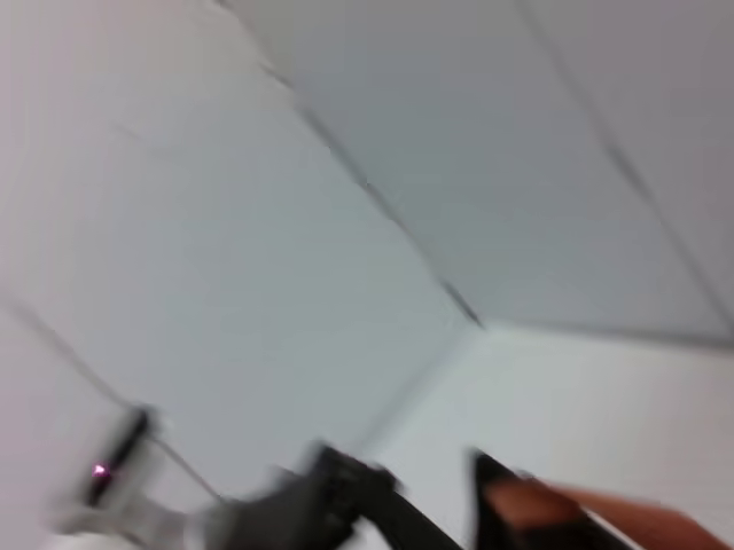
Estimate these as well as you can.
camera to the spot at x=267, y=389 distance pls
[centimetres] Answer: 87.5 centimetres
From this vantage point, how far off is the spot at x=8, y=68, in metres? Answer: 0.734 metres
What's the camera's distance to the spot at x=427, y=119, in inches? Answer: 27.5 inches
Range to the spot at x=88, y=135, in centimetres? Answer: 77.4 centimetres
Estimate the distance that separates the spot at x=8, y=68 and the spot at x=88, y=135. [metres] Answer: 0.101 metres
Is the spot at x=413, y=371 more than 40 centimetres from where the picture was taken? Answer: yes
